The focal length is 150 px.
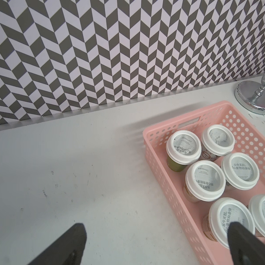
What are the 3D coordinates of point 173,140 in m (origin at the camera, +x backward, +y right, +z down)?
(-0.307, 0.090, 0.018)

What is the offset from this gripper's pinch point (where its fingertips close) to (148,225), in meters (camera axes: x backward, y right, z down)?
(-0.189, 0.022, 0.115)

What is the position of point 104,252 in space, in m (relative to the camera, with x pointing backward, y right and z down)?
(-0.257, -0.049, 0.197)

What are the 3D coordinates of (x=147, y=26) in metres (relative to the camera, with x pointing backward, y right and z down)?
(-0.357, 0.038, -0.230)

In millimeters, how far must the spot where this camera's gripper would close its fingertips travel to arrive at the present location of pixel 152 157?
204

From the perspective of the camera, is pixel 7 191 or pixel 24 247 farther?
pixel 7 191

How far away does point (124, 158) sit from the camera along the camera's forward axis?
0.36 metres

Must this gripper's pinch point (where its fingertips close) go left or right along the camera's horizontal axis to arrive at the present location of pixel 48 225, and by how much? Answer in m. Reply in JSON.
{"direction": "left", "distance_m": 0.164}

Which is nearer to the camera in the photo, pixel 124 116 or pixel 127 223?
pixel 127 223

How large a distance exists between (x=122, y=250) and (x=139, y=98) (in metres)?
0.40

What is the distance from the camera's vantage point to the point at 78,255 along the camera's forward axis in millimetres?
86

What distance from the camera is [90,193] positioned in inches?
12.40

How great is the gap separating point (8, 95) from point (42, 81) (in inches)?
3.16

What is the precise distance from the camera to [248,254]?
60mm

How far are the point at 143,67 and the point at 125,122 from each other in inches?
6.07

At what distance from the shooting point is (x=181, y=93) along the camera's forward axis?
0.52 metres

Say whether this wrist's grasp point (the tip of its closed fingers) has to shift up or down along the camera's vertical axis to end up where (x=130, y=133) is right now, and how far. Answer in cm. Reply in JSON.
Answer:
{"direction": "up", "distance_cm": 5.0}

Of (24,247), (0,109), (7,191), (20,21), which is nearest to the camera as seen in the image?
(24,247)

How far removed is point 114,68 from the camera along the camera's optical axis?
40.9cm

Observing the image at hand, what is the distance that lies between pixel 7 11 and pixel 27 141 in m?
0.24

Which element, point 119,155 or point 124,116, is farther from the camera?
point 124,116

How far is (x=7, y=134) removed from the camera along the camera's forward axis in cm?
39.7

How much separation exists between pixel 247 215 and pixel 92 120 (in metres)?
0.40

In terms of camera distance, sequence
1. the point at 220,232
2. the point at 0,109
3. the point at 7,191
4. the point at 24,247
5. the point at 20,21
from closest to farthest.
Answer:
the point at 220,232, the point at 24,247, the point at 20,21, the point at 7,191, the point at 0,109

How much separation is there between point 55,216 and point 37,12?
0.34 m

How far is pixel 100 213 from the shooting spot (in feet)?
0.96

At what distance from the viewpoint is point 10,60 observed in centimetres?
33.0
